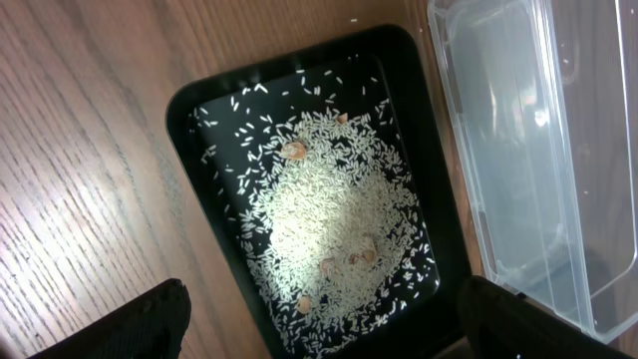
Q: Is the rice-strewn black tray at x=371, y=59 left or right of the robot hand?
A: right
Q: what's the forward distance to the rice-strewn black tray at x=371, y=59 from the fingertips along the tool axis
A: 224 mm
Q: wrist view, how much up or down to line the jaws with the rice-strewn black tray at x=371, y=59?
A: 43 mm up
